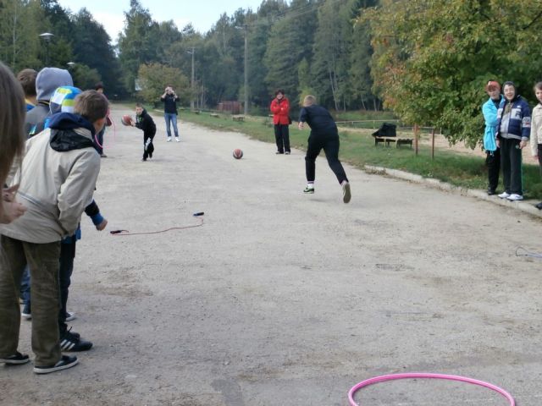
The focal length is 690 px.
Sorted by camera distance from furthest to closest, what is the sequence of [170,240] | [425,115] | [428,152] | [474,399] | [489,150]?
1. [428,152]
2. [425,115]
3. [489,150]
4. [170,240]
5. [474,399]

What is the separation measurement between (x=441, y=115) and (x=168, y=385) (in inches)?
427

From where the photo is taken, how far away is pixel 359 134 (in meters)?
31.7

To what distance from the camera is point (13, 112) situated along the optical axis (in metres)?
2.93

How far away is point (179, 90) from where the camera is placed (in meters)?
75.5

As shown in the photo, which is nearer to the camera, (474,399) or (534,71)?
(474,399)

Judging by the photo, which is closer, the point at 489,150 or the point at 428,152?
the point at 489,150

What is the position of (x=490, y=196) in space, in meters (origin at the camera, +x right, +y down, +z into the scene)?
(3.71, -0.11, 11.63)

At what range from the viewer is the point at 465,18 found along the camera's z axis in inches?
521

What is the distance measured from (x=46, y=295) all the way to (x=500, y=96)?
9.40m

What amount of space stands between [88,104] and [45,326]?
1541 millimetres

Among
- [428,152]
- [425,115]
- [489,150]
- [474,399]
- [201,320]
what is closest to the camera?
[474,399]

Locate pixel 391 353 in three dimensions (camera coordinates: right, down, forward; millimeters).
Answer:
(867, 1080, 4945)

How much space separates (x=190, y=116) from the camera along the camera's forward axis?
164 feet

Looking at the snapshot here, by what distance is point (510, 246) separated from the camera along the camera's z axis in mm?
8445

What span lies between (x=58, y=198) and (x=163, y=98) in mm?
19767

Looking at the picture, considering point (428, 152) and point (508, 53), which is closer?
point (508, 53)

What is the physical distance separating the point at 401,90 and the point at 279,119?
6.51 m

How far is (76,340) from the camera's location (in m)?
4.98

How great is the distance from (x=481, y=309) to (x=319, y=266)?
1960 mm

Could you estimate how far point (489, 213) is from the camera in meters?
10.6

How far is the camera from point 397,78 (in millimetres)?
15094

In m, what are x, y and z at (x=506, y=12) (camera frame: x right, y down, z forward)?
(4.53, -3.68, 13.27)
